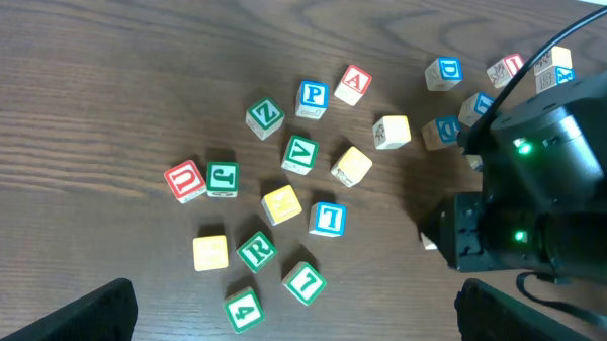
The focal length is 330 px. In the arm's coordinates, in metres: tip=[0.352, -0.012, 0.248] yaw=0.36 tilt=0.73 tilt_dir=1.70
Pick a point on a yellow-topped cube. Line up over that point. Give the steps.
Yellow-topped cube: pixel (281, 203)
Spot straight below the gripper: (242, 274)
Offset right in the image ~ 0.034 m
Offset up in the image ~ 0.070 m
Image right, in the arm's axes = (cos(yaw), sin(yaw)) = (cos(0.36), sin(0.36)) = (0.936, 0.352)
Image up, in the arm's axes = (-sin(yaw), cos(yaw)) = (-0.352, 0.936)
Move = offset right * image right + offset up * image up = 0.034 * (0.936, 0.352) + 0.070 * (-0.352, 0.936) = (0.007, 0.077) m
Goal = tip + move = (0.352, -0.012) + (0.007, 0.077) = (0.359, 0.065) m
Distance to move = sqrt(0.007**2 + 0.077**2) = 0.077 m
Already lined up (within 0.02 m)? 0.077 >= 0.02, so no
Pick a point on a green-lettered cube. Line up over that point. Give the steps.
Green-lettered cube: pixel (306, 283)
Spot straight below the gripper: (242, 274)
Offset right in the image ~ 0.059 m
Offset up in the image ~ -0.007 m
Image right, in the arm's axes = (cos(yaw), sin(yaw)) = (cos(0.36), sin(0.36)) = (0.936, 0.352)
Image up, in the arm's axes = (-sin(yaw), cos(yaw)) = (-0.352, 0.936)
Move = offset right * image right + offset up * image up = 0.059 * (0.936, 0.352) + (-0.007) * (-0.352, 0.936) = (0.058, 0.014) m
Goal = tip + move = (0.352, -0.012) + (0.058, 0.014) = (0.410, 0.002) m
Distance to move = sqrt(0.058**2 + 0.014**2) = 0.060 m
Already lined up (within 0.02 m)? 0.060 >= 0.02, so no
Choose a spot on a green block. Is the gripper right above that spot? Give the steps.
Green block: pixel (256, 252)
Spot straight below the gripper: (242, 274)
Offset right in the image ~ 0.010 m
Offset up in the image ~ 0.021 m
Image right, in the arm's axes = (cos(yaw), sin(yaw)) = (cos(0.36), sin(0.36)) = (0.936, 0.352)
Image up, in the arm's axes = (-sin(yaw), cos(yaw)) = (-0.352, 0.936)
Move = offset right * image right + offset up * image up = 0.010 * (0.936, 0.352) + 0.021 * (-0.352, 0.936) = (0.002, 0.023) m
Goal = tip + move = (0.352, -0.012) + (0.002, 0.023) = (0.354, 0.011) m
Distance to move = sqrt(0.002**2 + 0.023**2) = 0.023 m
Lined up (within 0.02 m)? 0.023 >= 0.02, so no
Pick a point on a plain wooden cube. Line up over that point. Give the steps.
Plain wooden cube: pixel (391, 131)
Spot straight below the gripper: (242, 274)
Offset right in the image ~ 0.155 m
Offset up in the image ~ 0.157 m
Image right, in the arm's axes = (cos(yaw), sin(yaw)) = (cos(0.36), sin(0.36)) = (0.936, 0.352)
Image up, in the arm's axes = (-sin(yaw), cos(yaw)) = (-0.352, 0.936)
Move = offset right * image right + offset up * image up = 0.155 * (0.936, 0.352) + 0.157 * (-0.352, 0.936) = (0.090, 0.202) m
Goal = tip + move = (0.352, -0.012) + (0.090, 0.202) = (0.442, 0.190) m
Distance to move = sqrt(0.090**2 + 0.202**2) = 0.221 m
Already lined up (within 0.02 m)? 0.221 >= 0.02, so no
